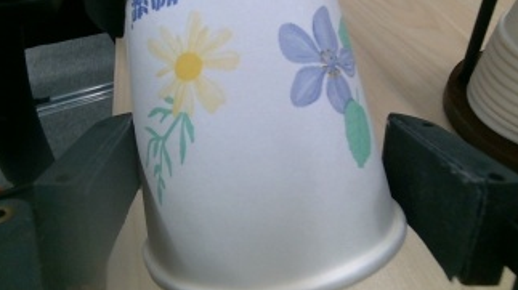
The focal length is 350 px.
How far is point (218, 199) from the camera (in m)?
0.07
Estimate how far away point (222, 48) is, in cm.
6.7
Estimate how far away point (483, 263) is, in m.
0.06
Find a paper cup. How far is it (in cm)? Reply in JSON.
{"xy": [276, 223], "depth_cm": 6.4}
